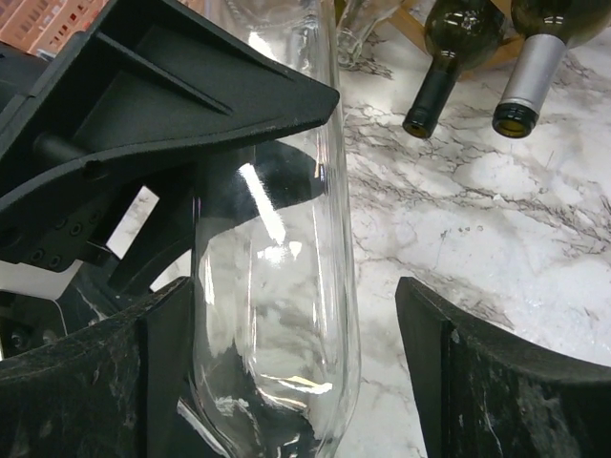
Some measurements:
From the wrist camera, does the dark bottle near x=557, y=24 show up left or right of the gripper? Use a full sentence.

With the gripper as reference, the dark bottle near x=557, y=24 sits to the right.

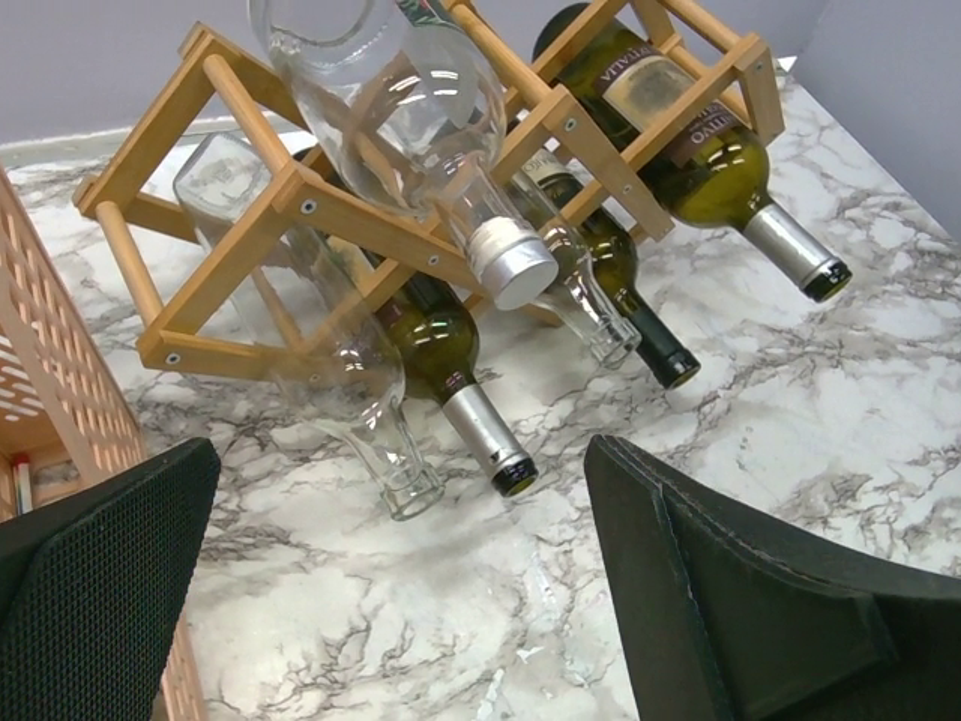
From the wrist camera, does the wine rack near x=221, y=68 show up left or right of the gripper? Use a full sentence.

With the gripper as reference, the wine rack near x=221, y=68 sits to the left.

